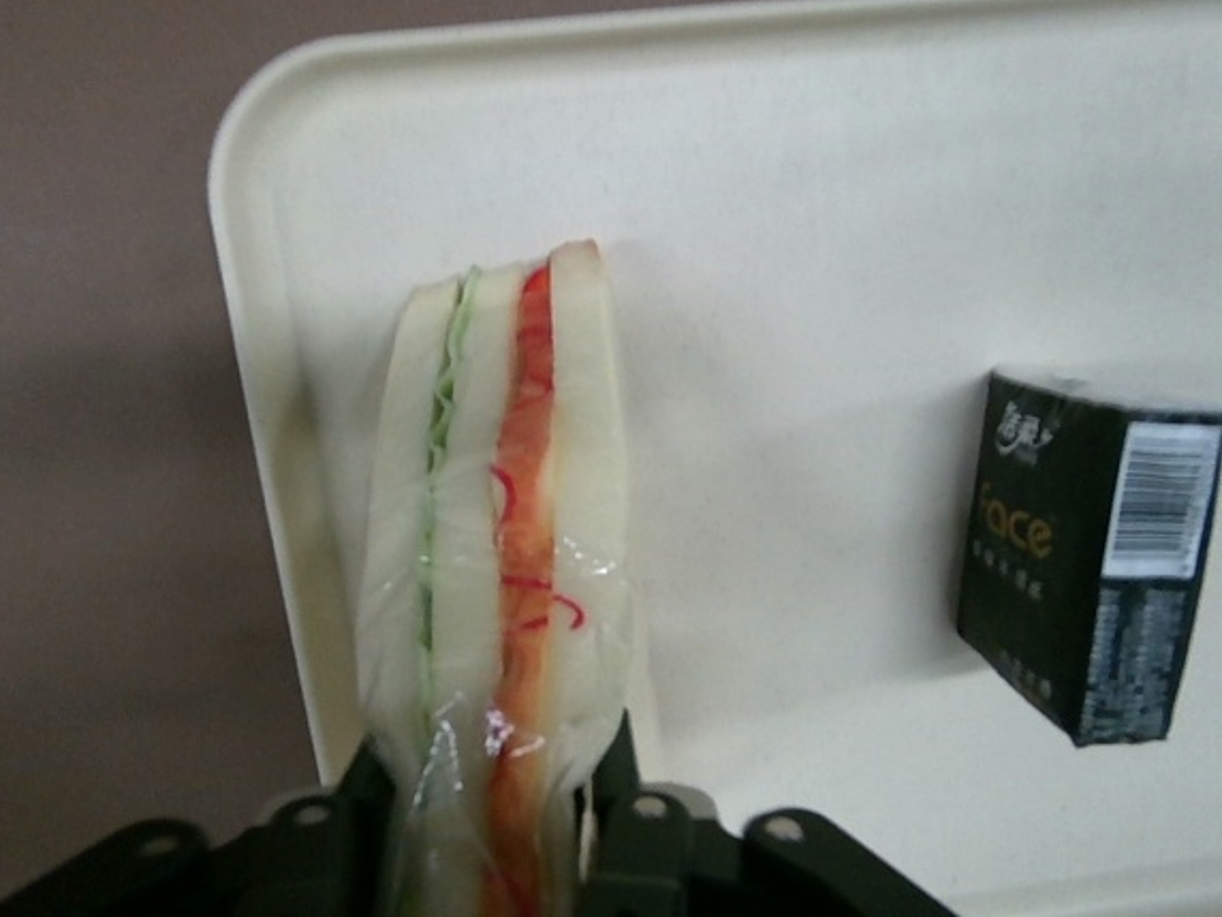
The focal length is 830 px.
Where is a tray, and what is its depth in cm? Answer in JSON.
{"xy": [842, 210], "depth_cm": 20.6}
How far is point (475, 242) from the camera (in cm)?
20.0
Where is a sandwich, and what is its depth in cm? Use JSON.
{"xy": [494, 576], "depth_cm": 13.5}
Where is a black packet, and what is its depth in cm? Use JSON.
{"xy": [1094, 550], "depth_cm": 17.4}
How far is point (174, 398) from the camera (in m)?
0.201
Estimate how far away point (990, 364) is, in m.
0.216
